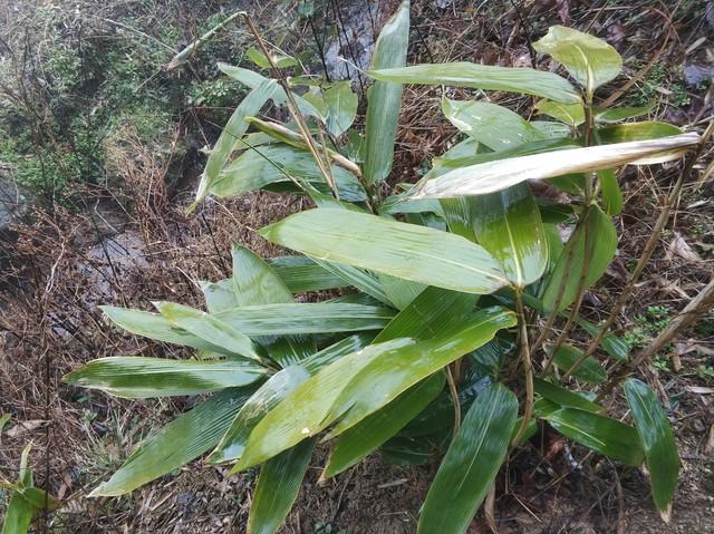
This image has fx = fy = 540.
<question>Depth-wise, which is further back, the bamboo leaf at (547,167) or pixel (382,241)?</question>
<answer>pixel (382,241)</answer>
<question>How far away does pixel (509,255) sit from the point where this was shot?</question>
<answer>55.2 centimetres</answer>
<question>What's the depth to pixel (292,231)?</question>
<answer>54.5 centimetres</answer>
<question>Check whether the distance from the camera to pixel (530,224) exceeds 37 centimetres.</question>
<answer>yes</answer>
<question>Estimate, in the real 3D scene, the distance from the bamboo leaf at (547,167) to pixel (530,224).</question>
<answer>12.4 centimetres</answer>
<question>I'd like to know the distance between pixel (382,241) and pixel (509,255).</question>
<answer>13.4 centimetres</answer>
